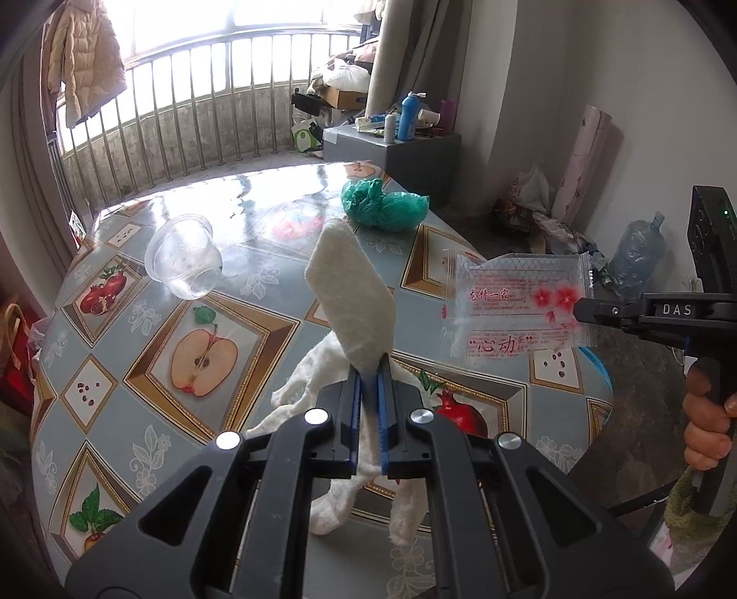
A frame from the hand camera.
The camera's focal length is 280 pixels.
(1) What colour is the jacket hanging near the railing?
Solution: The jacket is beige.
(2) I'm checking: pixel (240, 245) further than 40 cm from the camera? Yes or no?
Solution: No.
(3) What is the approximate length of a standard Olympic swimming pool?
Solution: A standard Olympic swimming pool is 50 metres long.
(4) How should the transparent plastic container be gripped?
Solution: Gently, to avoid crushing it.
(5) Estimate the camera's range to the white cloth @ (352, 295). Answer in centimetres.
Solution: Roughly 11.4 cm.
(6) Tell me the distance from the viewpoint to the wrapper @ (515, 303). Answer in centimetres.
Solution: Roughly 19.6 cm.
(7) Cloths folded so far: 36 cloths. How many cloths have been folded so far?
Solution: 36 cloths.
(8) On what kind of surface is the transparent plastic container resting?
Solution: A table with a fruit-patterned covering.
